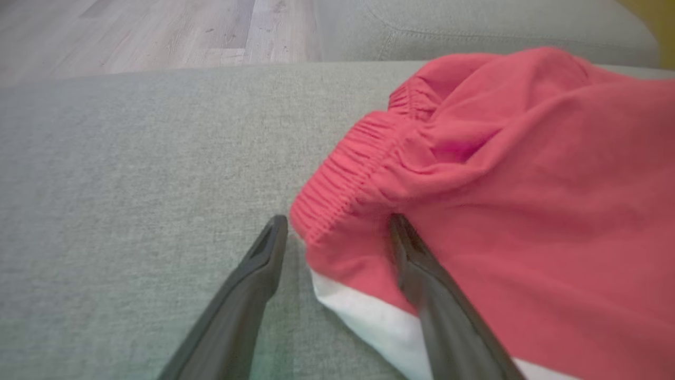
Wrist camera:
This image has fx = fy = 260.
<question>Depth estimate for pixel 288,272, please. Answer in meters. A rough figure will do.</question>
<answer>Roughly 0.10 meters.</answer>
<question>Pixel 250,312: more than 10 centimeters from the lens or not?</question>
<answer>Nope.</answer>
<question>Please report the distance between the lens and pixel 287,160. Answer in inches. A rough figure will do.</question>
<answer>Roughly 5 inches.</answer>
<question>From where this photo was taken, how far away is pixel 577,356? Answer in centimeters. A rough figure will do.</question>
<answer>Roughly 8 centimeters.</answer>
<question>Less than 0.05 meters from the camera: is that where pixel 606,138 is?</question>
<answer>Nope.</answer>
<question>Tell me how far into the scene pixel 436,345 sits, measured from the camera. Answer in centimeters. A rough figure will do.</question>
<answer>Roughly 7 centimeters.</answer>
